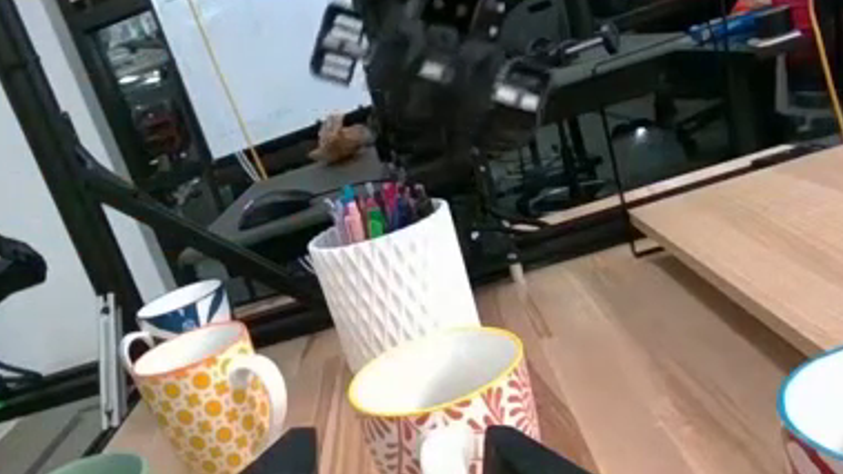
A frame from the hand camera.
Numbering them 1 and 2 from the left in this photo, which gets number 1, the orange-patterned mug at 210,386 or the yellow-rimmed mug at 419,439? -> the orange-patterned mug
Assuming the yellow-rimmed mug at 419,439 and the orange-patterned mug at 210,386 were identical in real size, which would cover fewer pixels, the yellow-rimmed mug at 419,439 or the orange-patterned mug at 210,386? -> the orange-patterned mug
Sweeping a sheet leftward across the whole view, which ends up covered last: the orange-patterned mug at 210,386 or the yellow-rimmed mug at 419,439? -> the orange-patterned mug
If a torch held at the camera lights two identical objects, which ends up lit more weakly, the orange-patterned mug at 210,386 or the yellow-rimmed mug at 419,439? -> the orange-patterned mug
